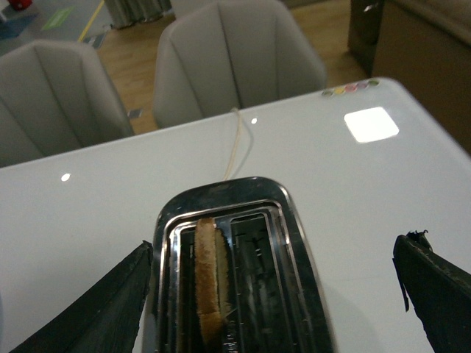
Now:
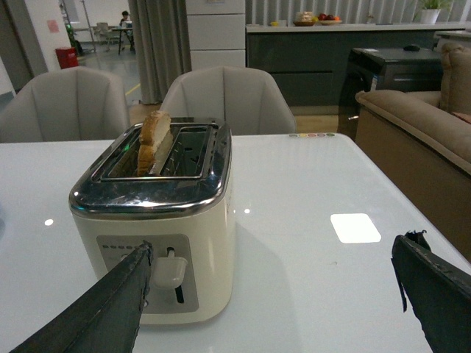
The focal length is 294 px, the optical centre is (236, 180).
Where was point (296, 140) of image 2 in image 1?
[334, 102]
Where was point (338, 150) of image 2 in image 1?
[390, 109]
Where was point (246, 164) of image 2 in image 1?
[283, 156]
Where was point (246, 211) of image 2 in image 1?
hidden
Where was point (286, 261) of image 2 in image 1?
[373, 319]
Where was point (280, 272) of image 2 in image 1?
[371, 339]
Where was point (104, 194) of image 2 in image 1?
out of view
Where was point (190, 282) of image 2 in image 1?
out of view
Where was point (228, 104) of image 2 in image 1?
[234, 53]
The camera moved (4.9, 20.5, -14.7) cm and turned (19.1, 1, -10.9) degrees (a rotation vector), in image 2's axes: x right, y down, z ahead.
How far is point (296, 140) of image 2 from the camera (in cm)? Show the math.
In image 1: (334, 102)
Lens distortion: small
With the camera's turn undone = (334, 102) rotated by (-19.1, -1, 10.9) degrees = (330, 220)
Shift in y = 220 − 140 = 80 px
Pixels from centre = 220 − 180 = 40 px
Depth = (focal length × move down − pixels from centre × move ahead) / shift = (294 × 20.5 − 40 × (-14.7)) / 80 = (6027 − (-588)) / 80 = 6615 / 80 = 82.7 cm
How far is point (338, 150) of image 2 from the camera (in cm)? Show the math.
In image 1: (390, 109)
Lens distortion: small
With the camera's turn undone = (390, 109) rotated by (-19.1, -1, 10.9) degrees = (384, 237)
Shift in y = 237 − 150 = 87 px
Pixels from centre = 237 − 180 = 57 px
Depth = (focal length × move down − pixels from centre × move ahead) / shift = (294 × 20.5 − 57 × (-14.7)) / 87 = (6027 − (-837.9)) / 87 = 6864.9 / 87 = 78.9 cm
